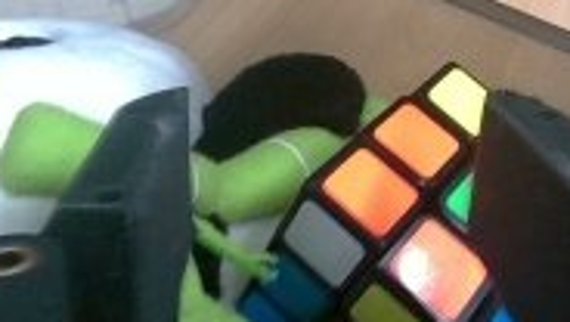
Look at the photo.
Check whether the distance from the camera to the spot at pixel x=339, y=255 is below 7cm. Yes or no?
No
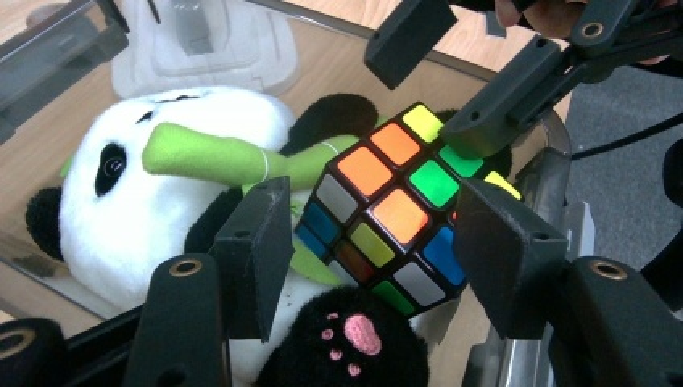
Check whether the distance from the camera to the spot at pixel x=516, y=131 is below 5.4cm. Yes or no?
No
